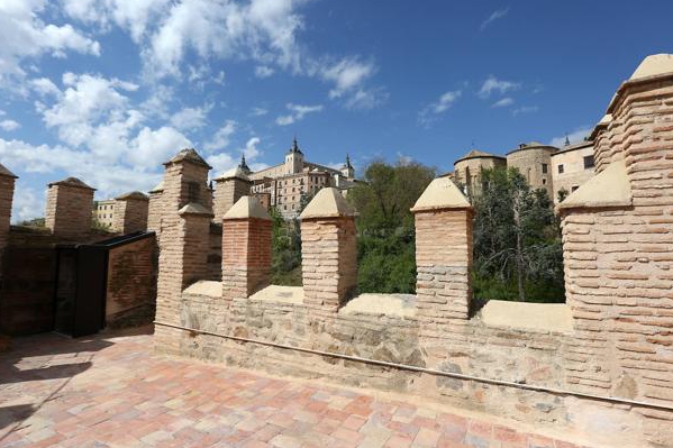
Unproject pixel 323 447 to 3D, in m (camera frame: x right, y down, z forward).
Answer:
(-0.13, 2.02, 2.90)

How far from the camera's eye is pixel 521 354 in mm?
3340

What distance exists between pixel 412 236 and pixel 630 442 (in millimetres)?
17620

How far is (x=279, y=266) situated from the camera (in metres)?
21.0

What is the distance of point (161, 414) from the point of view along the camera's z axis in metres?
3.51

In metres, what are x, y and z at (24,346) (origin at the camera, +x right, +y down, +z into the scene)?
(-6.65, 2.61, 6.59)

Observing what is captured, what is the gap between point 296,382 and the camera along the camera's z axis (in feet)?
14.4

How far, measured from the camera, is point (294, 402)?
3789 mm

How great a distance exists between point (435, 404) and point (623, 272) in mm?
2241

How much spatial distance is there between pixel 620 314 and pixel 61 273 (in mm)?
11080

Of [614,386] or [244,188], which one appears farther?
[244,188]

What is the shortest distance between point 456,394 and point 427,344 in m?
0.58

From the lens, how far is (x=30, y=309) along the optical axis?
25.6ft

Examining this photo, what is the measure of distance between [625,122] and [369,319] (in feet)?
10.8

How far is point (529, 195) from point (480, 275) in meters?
9.02

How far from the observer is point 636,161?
3.08 metres

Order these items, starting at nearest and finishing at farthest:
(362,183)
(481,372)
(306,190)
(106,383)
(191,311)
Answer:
(481,372), (106,383), (191,311), (362,183), (306,190)

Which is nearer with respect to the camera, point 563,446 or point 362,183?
point 563,446

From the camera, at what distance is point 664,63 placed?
306 centimetres

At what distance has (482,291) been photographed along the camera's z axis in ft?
47.5

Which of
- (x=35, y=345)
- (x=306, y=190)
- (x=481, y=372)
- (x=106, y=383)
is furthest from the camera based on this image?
(x=306, y=190)

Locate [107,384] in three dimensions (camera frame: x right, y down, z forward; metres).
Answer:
(-3.23, 2.26, 4.41)
